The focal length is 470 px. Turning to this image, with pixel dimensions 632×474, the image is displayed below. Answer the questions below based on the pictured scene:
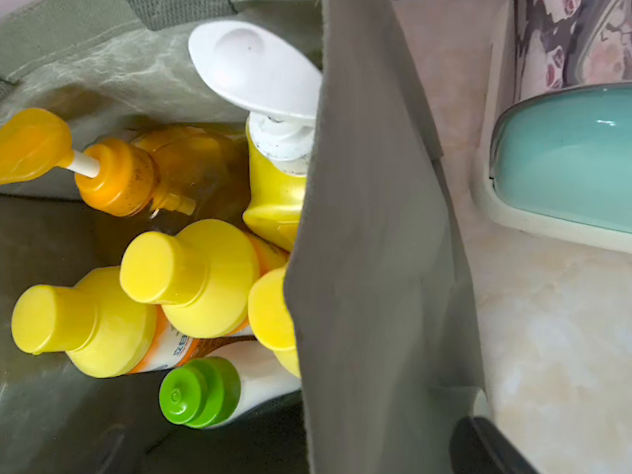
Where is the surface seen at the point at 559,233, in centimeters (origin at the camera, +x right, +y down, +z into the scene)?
(17.1, -0.4, 33.8)

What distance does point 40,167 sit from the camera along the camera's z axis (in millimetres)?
194

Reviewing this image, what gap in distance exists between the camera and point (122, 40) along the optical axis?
0.553 feet

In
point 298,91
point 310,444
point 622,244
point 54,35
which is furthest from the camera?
point 622,244

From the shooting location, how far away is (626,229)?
30.4 centimetres

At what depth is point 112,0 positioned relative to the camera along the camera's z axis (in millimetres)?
152

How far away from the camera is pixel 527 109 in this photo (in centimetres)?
21.6

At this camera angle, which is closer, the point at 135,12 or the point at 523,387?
the point at 135,12

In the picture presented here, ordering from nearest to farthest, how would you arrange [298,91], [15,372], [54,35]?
[298,91] → [54,35] → [15,372]

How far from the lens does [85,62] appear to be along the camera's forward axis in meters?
0.18

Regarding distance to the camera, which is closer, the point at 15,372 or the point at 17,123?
the point at 17,123

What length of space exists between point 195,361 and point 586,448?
0.28 metres

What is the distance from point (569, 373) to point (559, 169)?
0.541 feet

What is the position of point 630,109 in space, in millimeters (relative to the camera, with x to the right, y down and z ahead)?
(125, -48, 188)

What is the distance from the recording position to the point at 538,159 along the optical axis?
0.24 m

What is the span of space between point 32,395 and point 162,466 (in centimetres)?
9.5

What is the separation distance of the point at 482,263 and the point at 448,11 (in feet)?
0.70

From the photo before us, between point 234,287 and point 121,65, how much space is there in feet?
0.33

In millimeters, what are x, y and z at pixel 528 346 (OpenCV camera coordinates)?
(154, 72, 358)

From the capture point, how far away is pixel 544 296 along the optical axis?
14.13 inches

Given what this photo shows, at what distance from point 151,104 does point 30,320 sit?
107 mm

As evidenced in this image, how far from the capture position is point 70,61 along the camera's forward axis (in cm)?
18.0
